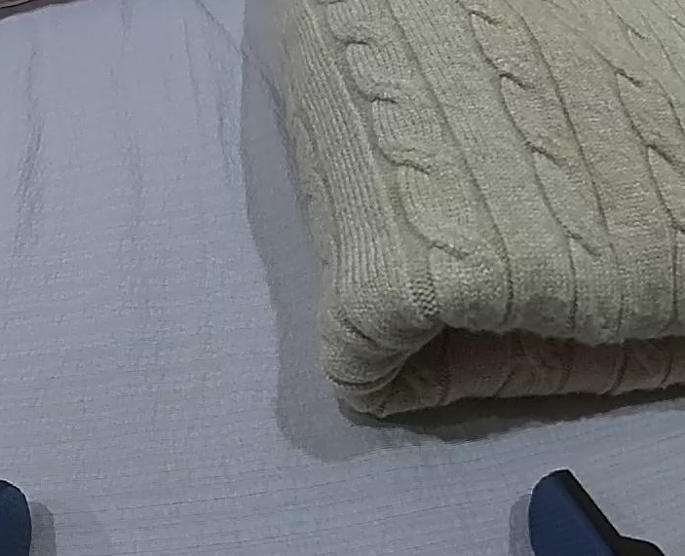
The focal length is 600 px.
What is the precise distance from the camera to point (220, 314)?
0.160 metres

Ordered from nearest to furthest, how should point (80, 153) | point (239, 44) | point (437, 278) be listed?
point (437, 278), point (80, 153), point (239, 44)

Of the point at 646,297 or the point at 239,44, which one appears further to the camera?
the point at 239,44

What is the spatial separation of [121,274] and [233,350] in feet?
0.139

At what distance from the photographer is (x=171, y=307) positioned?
0.159 m

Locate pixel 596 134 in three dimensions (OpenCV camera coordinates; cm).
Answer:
(6.0, -3.4, 12.8)

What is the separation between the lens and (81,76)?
225mm

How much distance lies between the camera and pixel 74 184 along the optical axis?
186 mm

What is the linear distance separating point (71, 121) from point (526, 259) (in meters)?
0.177

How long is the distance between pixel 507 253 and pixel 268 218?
0.302ft

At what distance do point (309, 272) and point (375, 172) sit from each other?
0.195 feet

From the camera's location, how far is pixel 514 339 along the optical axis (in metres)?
0.129

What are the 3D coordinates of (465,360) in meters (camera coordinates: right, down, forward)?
(0.027, 0.018, 0.129)

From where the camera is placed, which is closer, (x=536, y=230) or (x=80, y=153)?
(x=536, y=230)

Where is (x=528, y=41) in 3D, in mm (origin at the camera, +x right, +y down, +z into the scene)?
(49, -60, 139)

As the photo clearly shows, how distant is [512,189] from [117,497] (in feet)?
0.362

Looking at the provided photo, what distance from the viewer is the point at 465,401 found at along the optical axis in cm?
15.0

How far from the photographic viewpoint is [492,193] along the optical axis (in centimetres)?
11.6

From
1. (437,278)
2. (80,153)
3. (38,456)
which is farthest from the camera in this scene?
(80,153)

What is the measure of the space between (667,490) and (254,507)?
0.110 m

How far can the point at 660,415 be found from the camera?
0.152m

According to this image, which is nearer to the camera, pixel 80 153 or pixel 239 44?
pixel 80 153

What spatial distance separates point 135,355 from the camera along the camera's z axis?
0.488ft
